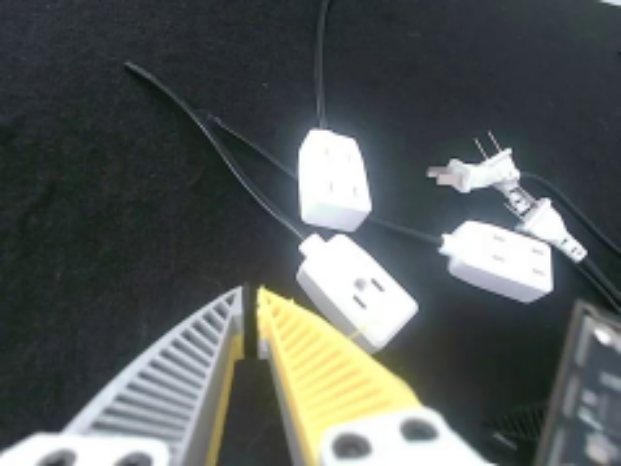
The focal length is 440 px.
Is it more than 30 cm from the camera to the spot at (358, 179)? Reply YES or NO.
NO

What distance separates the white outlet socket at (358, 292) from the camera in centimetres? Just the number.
18.3

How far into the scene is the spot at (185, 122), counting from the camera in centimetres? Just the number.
21.6

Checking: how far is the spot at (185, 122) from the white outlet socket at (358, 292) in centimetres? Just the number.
11.7

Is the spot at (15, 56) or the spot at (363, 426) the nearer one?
spot at (363, 426)

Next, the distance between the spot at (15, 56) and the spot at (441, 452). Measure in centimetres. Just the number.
23.5

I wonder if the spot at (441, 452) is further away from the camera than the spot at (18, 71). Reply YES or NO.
NO

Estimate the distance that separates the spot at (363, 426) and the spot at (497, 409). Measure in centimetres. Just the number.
15.7

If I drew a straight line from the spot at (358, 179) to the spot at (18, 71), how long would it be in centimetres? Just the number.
16.3

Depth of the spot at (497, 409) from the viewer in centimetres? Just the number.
19.9

